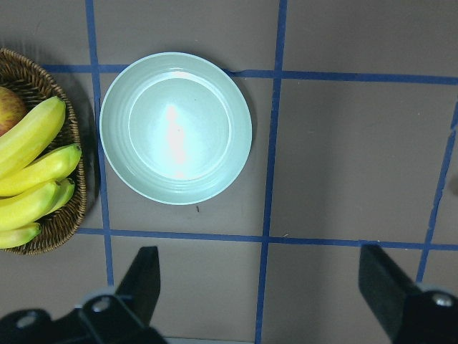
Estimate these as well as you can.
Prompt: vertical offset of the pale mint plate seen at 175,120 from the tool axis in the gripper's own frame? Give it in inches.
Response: Shift 1.8 in up.

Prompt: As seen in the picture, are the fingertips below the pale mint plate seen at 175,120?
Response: Yes.

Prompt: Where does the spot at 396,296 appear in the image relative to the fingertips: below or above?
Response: In the image, the spot at 396,296 is below the fingertips.

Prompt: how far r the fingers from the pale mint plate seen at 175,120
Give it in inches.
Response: The gap is 12.6 in.

